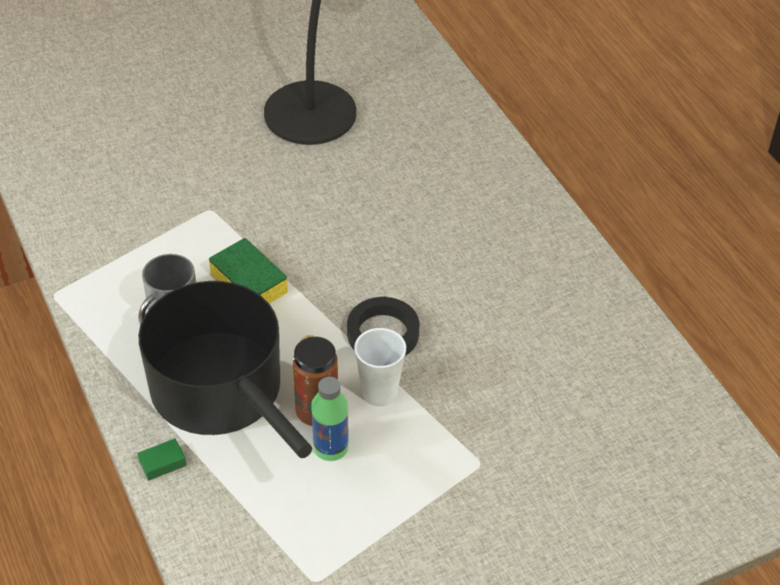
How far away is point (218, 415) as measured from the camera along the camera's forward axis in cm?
200.1

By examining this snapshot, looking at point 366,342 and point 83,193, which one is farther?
point 83,193

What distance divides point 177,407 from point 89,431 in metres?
1.055

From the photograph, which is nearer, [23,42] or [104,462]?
[23,42]

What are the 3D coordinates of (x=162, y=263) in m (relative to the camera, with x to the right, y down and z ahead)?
(-0.348, -0.044, 2.161)

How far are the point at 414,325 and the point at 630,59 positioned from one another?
1.939m

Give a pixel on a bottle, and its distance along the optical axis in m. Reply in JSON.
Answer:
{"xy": [330, 421], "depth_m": 1.939}

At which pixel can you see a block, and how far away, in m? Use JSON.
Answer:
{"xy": [162, 459], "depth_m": 1.980}

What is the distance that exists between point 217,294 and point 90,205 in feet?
1.231

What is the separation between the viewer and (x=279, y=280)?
2188mm

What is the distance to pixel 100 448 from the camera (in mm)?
2962

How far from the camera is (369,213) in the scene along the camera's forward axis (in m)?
2.345

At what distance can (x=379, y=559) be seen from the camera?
1903 mm

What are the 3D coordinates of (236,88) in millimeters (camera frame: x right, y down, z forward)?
(-278, -369, 2554)

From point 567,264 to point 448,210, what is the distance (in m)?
0.225

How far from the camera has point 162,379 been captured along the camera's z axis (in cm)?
196.5

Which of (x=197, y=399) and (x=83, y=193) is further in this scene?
(x=83, y=193)

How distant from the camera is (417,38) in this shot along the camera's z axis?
265.9cm

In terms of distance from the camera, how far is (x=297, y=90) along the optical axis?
252.5 cm
